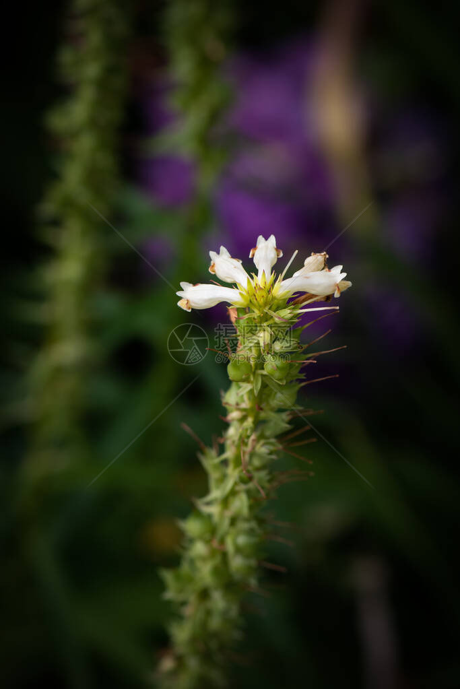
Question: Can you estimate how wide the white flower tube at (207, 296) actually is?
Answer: 0.005 m.

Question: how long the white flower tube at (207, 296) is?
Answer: 0.013 m.

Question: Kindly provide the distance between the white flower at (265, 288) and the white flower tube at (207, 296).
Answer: 0.011 m.

